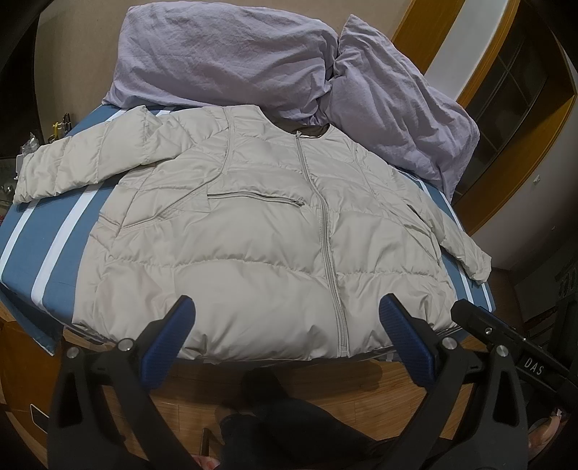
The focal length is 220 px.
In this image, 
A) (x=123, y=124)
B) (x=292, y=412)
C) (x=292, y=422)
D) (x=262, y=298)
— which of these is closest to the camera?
(x=262, y=298)

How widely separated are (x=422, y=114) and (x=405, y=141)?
4.36 inches

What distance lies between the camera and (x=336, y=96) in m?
0.510

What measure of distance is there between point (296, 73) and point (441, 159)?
1.825 ft

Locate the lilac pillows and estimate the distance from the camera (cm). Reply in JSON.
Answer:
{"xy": [231, 54], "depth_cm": 38.7}

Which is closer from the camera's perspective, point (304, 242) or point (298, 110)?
point (304, 242)

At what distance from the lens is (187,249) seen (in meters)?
0.219

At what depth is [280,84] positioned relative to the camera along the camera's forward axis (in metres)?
0.464

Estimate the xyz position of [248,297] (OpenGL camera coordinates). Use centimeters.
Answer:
(-3.5, -5.5, -19.1)

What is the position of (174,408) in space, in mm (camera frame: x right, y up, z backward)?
(-476, -724, -629)

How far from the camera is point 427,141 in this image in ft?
1.863

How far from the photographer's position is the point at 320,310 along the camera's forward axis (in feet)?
0.719

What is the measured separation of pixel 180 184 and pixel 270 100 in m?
0.370

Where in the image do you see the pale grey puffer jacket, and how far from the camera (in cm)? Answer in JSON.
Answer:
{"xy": [259, 231], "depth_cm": 24.3}

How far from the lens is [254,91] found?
1.512ft

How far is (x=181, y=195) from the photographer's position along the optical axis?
0.843 ft

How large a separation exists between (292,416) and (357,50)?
93.0 cm

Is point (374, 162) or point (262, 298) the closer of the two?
point (262, 298)

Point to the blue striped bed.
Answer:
(54, 253)

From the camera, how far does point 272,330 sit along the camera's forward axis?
0.183 m
